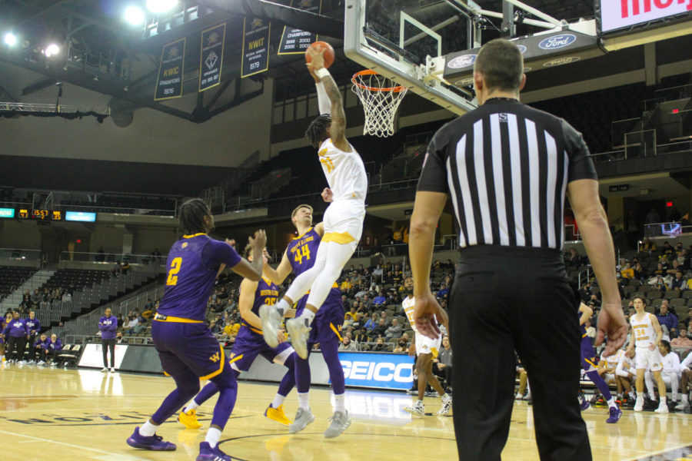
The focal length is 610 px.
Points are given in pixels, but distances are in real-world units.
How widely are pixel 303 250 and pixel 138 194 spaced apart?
32.1 m

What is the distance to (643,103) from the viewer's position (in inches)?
906

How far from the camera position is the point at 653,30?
6.95 metres

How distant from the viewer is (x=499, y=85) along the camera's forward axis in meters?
2.47

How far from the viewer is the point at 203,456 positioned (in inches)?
158

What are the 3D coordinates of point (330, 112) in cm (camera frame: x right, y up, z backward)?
(-14, 106, -548)

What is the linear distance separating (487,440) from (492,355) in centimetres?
30

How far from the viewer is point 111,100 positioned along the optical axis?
1240 inches

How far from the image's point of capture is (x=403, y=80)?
8406mm

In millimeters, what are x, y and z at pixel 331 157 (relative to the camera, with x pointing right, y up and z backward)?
(-131, 633, -5293)

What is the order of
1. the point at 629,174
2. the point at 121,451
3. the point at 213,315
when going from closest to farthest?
1. the point at 121,451
2. the point at 629,174
3. the point at 213,315

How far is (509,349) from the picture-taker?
221 cm

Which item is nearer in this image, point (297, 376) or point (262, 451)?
point (262, 451)

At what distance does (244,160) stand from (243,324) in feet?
96.5

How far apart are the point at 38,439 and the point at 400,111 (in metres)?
27.9

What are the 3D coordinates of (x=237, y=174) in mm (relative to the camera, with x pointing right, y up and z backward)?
(-6110, 3197, -34375)

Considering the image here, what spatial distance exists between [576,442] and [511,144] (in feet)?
3.62

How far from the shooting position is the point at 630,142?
20.9 meters

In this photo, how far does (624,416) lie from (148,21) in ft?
69.3

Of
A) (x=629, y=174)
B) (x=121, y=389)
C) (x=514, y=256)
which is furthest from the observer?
(x=629, y=174)

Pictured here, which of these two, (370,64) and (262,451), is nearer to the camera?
(262,451)

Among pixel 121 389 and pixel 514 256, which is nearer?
pixel 514 256

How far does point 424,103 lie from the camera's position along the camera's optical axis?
30.2 meters
